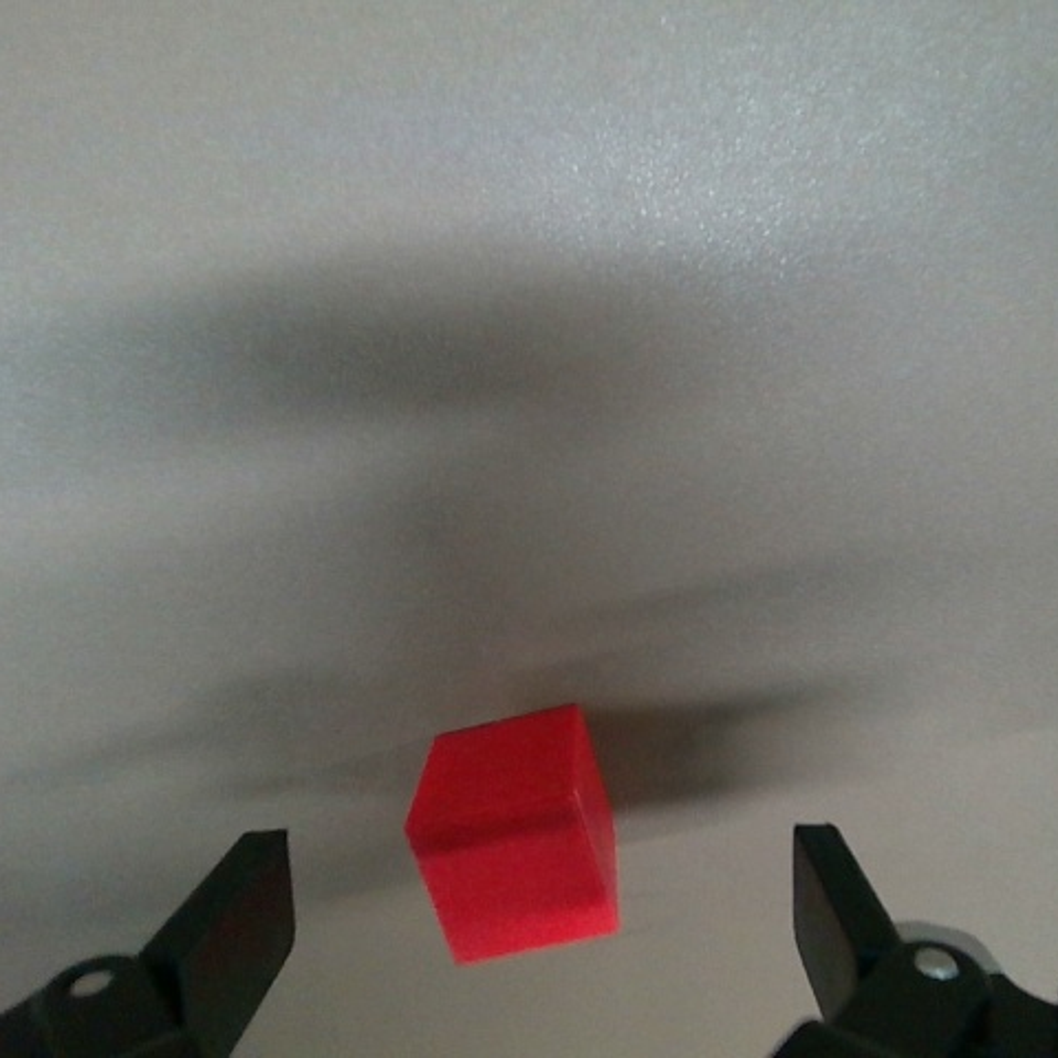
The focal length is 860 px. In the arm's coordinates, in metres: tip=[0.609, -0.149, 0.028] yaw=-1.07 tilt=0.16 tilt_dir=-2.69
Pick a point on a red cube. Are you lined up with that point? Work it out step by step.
Red cube: at (510, 827)
Spot straight below the gripper: (544, 843)
Error right in the picture ≈ -0.006 m
Error up in the picture ≈ 0.006 m
Picture right, in the arm's axes = (cos(yaw), sin(yaw)) = (cos(-1.07), sin(-1.07)) = (0.480, -0.877)
Picture up, in the arm's axes = (-sin(yaw), cos(yaw)) = (0.877, 0.480)
Move = error right * picture right + error up * picture up = -0.006 * (0.480, -0.877) + 0.006 * (0.877, 0.480) = (0.002, 0.008) m
New position = tip + move = (0.609, -0.149) + (0.002, 0.008) = (0.611, -0.141) m
Distance to move = sqrt(0.002^2 + 0.008^2) = 0.008 m
Lined up (within 0.02 m)? 0.008 < 0.02, so yes
